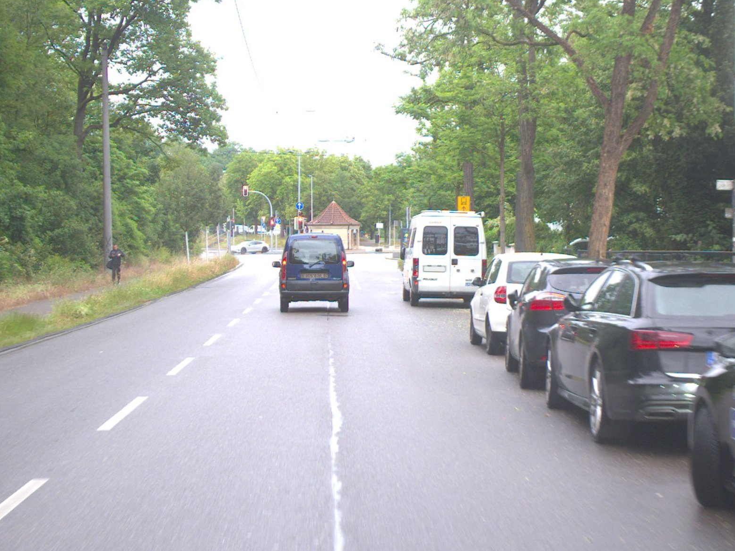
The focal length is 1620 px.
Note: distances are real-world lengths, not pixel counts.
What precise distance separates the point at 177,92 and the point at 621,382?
66.8 metres

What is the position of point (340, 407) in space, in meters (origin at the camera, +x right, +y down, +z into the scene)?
(-0.26, 1.26, 15.57)

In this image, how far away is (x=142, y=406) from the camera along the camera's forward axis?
15.5 metres

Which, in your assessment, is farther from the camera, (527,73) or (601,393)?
(527,73)

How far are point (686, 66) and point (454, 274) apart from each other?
36.5ft

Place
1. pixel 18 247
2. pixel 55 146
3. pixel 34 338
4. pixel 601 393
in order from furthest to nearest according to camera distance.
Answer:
pixel 55 146
pixel 18 247
pixel 34 338
pixel 601 393

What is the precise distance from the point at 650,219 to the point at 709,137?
41.6 ft

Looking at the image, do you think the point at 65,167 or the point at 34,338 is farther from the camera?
the point at 65,167

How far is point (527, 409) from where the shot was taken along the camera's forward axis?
15497 mm

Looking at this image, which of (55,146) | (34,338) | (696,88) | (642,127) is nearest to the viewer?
(34,338)

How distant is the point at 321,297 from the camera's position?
37433 millimetres

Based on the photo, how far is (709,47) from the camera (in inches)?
1498

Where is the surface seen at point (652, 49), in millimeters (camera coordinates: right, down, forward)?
(5080, -3996, 28935)

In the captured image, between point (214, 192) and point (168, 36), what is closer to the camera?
point (214, 192)

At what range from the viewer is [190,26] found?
7680 centimetres

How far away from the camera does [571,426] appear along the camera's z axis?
14059 millimetres

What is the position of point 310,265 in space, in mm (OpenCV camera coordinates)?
(-1298, -230, 36740)

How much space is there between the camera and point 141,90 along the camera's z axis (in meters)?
77.5

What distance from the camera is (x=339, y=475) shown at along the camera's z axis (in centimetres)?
1075

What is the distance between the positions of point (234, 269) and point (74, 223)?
10.1m

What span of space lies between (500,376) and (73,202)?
5347 cm

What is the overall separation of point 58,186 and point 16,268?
972 centimetres

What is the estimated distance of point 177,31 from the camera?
74827 millimetres
